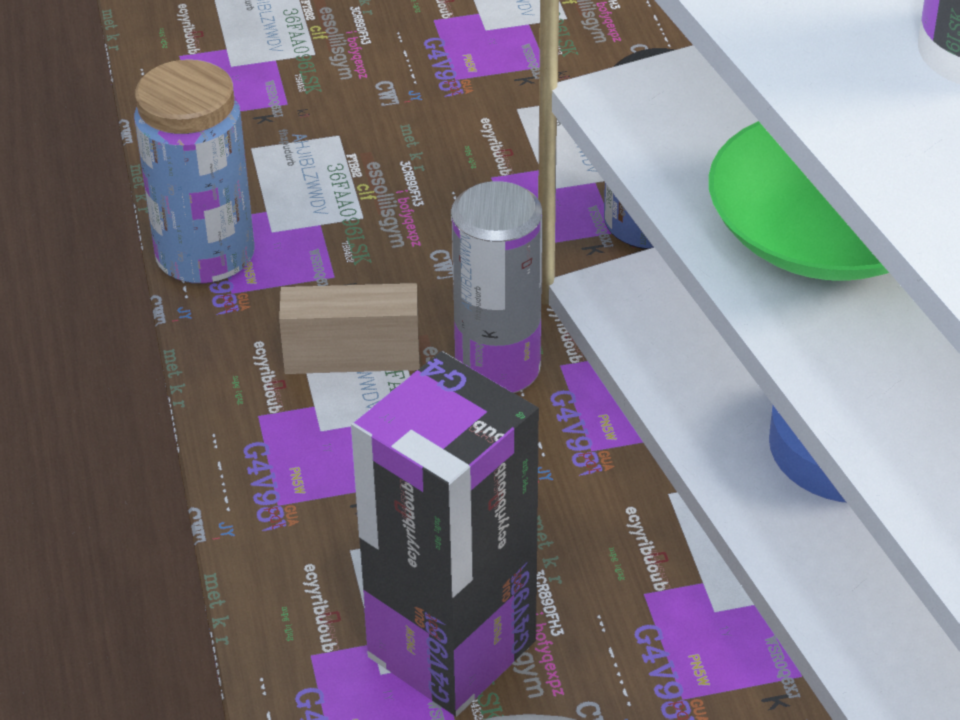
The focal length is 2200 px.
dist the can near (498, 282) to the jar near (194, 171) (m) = 0.22
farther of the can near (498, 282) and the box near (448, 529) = can
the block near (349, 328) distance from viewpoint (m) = 1.35
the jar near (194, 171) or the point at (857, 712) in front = point at (857, 712)
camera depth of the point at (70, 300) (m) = 2.53
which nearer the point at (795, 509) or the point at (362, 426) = point at (362, 426)
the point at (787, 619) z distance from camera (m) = 1.21
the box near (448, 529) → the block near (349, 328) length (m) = 0.30
